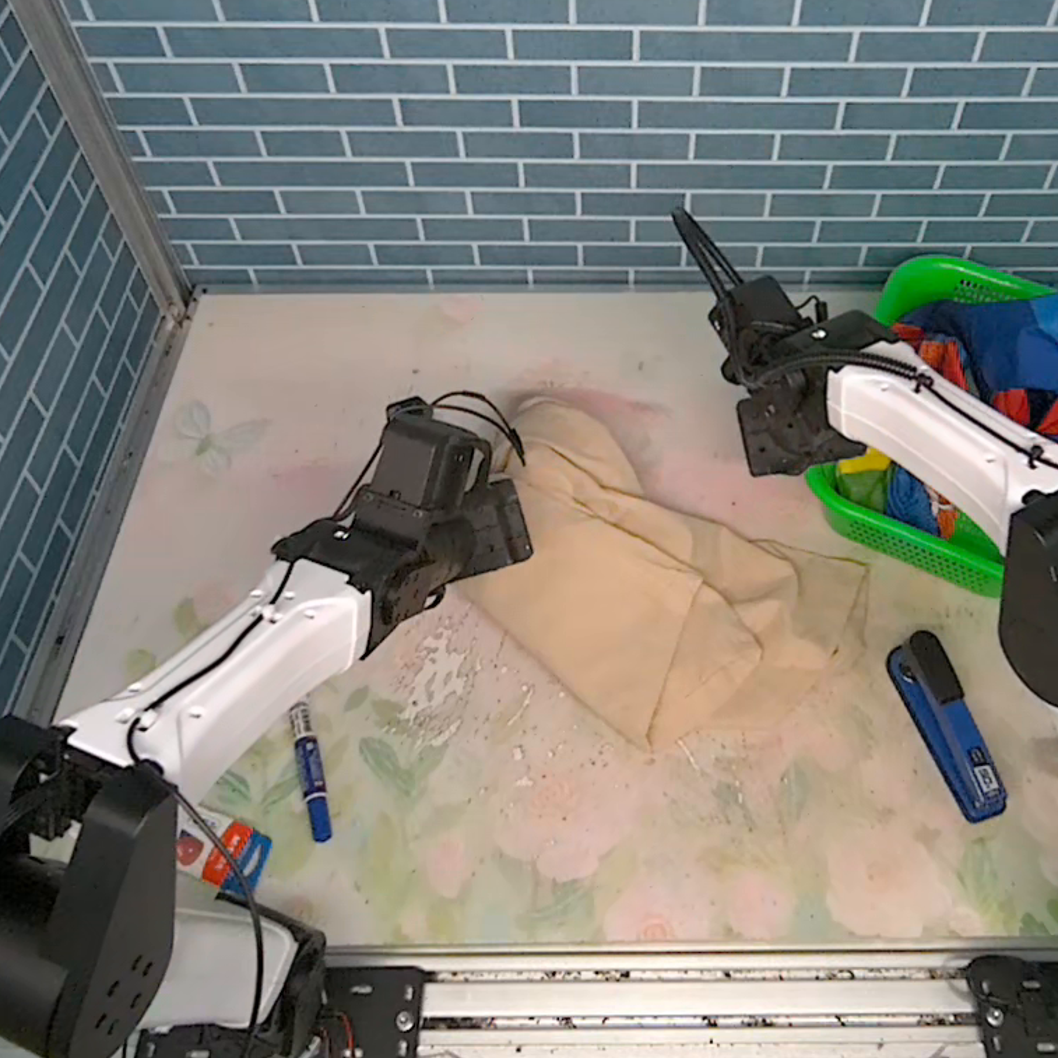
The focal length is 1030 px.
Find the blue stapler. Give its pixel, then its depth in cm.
(928, 679), 88.0 cm
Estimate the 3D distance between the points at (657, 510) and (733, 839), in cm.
28.6
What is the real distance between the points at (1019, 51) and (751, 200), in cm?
31.7
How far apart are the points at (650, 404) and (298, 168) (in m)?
0.472
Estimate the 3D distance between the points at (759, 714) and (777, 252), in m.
0.573
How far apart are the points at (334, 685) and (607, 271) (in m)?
0.592
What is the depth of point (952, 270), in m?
1.143
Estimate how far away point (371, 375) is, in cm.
116.1
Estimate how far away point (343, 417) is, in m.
1.128
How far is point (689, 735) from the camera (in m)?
0.890
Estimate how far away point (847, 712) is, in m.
0.915
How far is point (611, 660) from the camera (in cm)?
90.4
